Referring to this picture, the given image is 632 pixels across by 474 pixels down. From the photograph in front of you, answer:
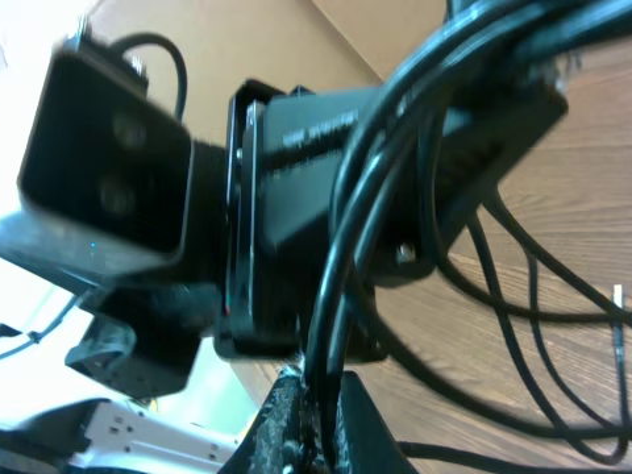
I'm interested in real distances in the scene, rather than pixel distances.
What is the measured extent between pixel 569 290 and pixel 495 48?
527 mm

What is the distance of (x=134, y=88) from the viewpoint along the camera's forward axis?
0.361 ft

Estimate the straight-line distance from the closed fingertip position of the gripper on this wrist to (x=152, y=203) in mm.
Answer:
62

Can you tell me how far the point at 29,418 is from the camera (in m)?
0.38

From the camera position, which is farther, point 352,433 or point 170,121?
point 170,121

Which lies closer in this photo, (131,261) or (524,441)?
(131,261)

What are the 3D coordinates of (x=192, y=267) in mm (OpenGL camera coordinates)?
(-36, -9, -128)

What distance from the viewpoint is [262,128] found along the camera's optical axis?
5.16 inches

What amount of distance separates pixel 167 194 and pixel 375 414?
0.07 metres

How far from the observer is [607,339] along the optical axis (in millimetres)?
448

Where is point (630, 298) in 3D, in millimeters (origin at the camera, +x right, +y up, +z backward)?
(346, -68, -454)

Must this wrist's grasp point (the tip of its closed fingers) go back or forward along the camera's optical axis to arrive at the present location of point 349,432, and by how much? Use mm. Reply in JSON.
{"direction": "back", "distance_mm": 29}

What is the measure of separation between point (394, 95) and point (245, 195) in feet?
0.20

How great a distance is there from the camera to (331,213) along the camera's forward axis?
10.4 cm

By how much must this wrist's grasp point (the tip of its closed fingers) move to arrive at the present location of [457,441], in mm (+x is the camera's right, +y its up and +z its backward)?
(169, -216, -419)

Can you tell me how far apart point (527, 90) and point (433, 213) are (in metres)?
0.04

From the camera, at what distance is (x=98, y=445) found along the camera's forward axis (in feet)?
1.35

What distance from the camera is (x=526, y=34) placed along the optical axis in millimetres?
74

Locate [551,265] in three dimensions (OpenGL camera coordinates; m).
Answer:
(0.305, -0.037, -0.540)

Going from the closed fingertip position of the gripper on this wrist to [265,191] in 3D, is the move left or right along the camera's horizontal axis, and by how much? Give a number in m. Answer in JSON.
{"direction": "left", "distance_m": 0.018}

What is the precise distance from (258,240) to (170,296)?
0.371 feet

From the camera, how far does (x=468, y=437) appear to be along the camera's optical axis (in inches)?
19.95

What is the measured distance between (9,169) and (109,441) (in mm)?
419

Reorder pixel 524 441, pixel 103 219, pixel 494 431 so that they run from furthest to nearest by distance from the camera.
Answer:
pixel 494 431 → pixel 524 441 → pixel 103 219

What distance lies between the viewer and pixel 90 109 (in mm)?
96

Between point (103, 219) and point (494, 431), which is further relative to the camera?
point (494, 431)

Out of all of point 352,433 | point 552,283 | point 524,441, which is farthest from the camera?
point 552,283
